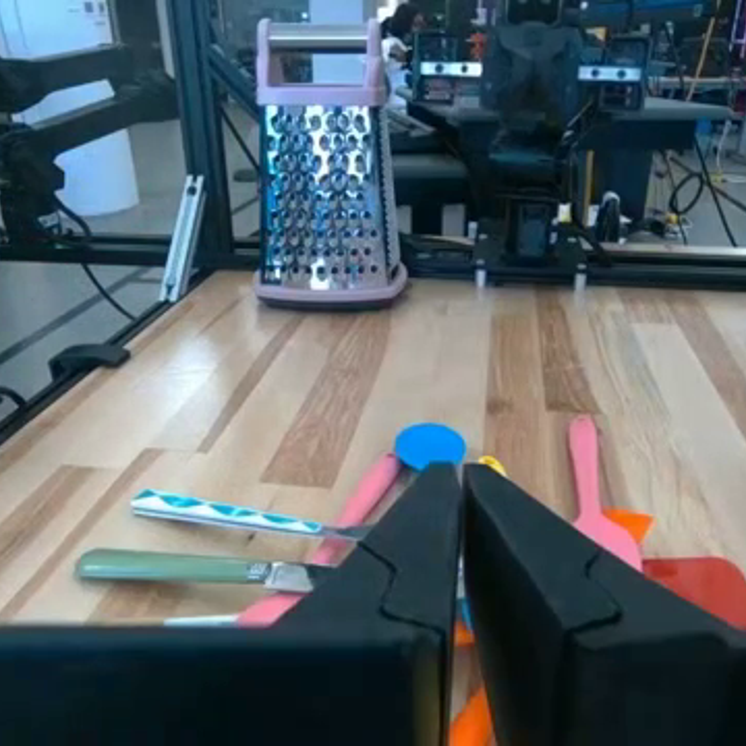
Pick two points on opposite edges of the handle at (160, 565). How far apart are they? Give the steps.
Real span ≈ 9.7 cm
Edges: (77, 563), (268, 569)
Span in pixels = sqrt((268 - 77)^2 + (569 - 563)^2) = 191 px
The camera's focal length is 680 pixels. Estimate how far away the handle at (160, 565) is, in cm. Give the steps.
Depth = focal length * real span / span in pixels = 680 * 9.7 / 191 = 34.5 cm
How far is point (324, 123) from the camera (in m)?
0.649
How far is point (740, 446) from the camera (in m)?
0.446
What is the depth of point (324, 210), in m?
0.665
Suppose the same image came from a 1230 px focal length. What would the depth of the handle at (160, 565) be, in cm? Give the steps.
Depth = focal length * real span / span in pixels = 1230 * 9.7 / 191 = 62.5 cm
